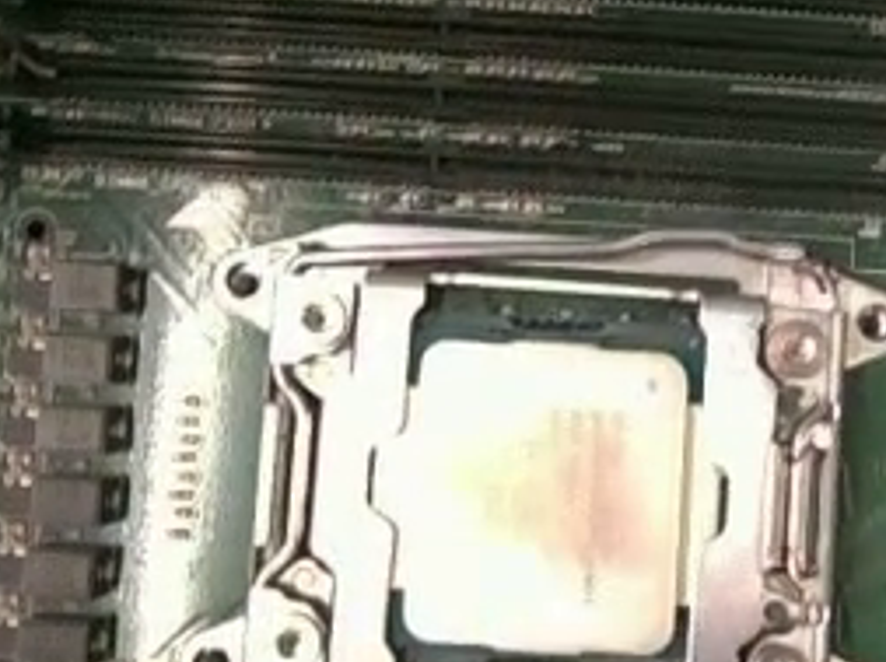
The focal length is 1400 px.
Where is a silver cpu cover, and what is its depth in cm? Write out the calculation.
Location: (558, 450)
Edge pixels: (265, 481), (835, 507)
Apparent size = √((835 - 265)² + (507 - 481)²) = 571 px
Actual size ≈ 8.2 cm
Depth = focal length · actual size / apparent size = 1400 · 8.2 / 571 = 20.1 cm
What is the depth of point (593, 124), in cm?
20.7
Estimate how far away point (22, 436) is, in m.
0.204
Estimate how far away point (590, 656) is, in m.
0.197
